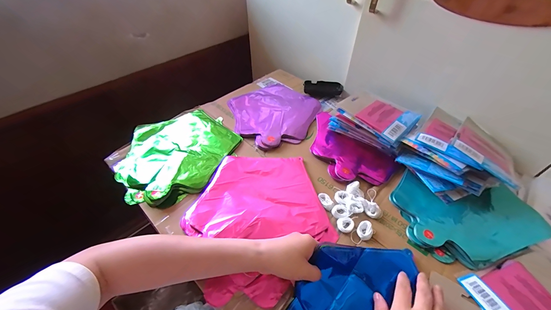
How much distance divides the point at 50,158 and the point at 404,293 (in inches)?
39.33

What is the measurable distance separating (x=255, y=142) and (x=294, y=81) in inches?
12.95

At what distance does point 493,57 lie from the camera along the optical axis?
1.791ft

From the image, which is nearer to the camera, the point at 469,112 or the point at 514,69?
the point at 514,69

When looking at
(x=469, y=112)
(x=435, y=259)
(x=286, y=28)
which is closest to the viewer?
(x=435, y=259)

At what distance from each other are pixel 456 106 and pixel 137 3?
1020 mm

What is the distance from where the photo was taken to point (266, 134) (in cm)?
55.9

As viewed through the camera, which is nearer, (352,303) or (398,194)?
(352,303)

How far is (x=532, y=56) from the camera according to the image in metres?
0.512

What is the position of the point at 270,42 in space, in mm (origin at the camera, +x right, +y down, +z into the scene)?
(-23, -502, 1053)

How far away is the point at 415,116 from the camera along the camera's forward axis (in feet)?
1.699

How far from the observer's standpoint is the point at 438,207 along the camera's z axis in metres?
0.430

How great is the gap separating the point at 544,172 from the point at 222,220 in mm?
648

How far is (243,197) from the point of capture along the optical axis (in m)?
0.444

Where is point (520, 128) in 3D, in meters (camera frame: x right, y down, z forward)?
(0.567, -0.062, 0.547)

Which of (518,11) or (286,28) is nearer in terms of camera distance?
(518,11)

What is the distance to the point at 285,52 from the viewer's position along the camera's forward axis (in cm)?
110.7

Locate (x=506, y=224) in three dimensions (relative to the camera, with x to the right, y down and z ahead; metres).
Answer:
(0.400, 0.120, 0.409)

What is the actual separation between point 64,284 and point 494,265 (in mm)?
573

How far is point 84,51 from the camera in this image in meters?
0.711

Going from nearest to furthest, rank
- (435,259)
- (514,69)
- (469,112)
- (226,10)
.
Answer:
(435,259) < (514,69) < (469,112) < (226,10)

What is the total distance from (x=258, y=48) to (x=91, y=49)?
0.605 meters

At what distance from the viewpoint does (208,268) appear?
316 millimetres
